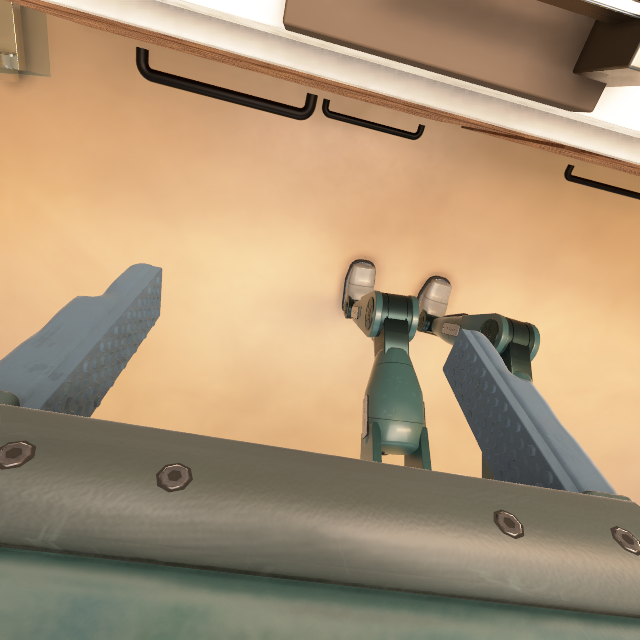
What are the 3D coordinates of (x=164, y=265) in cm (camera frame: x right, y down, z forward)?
(-50.2, -17.6, 131.0)

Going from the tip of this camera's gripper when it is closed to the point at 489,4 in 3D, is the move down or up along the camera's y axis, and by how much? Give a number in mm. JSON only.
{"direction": "up", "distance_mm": 214}

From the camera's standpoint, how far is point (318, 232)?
1266 mm

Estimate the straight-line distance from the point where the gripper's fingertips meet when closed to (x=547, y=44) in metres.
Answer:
0.287

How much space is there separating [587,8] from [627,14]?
0.022 m

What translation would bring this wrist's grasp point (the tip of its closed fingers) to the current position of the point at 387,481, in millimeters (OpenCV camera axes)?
(13, 25, -89)

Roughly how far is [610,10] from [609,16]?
12 millimetres

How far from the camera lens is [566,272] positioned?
1.347 m

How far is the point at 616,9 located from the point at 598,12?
1.1 centimetres

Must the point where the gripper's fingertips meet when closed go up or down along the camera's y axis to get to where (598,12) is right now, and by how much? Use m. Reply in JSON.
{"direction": "up", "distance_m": 0.189}

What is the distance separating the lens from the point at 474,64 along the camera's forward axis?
0.291m

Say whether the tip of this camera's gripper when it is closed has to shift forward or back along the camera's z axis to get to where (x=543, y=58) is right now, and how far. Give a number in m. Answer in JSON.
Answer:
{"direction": "forward", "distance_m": 0.137}

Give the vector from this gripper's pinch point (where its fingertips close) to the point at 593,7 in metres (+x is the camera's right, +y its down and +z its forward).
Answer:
(0.166, -0.187, 0.089)

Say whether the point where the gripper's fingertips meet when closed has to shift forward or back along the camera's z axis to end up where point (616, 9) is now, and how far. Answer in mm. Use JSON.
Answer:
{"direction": "forward", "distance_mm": 86}

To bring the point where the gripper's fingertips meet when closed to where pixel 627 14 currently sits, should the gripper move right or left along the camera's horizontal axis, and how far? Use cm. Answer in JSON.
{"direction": "right", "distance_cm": 18.5}

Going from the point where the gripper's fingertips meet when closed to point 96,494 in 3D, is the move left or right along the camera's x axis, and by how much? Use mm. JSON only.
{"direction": "left", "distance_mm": 26}

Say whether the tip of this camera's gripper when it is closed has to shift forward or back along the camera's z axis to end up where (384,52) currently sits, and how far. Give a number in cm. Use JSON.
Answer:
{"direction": "forward", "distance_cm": 13.4}

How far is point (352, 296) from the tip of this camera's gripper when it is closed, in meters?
1.136

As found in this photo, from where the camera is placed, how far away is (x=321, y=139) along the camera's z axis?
113.8 centimetres

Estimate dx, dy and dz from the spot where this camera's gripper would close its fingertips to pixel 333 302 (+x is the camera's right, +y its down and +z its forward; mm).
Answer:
(49, -61, 1232)
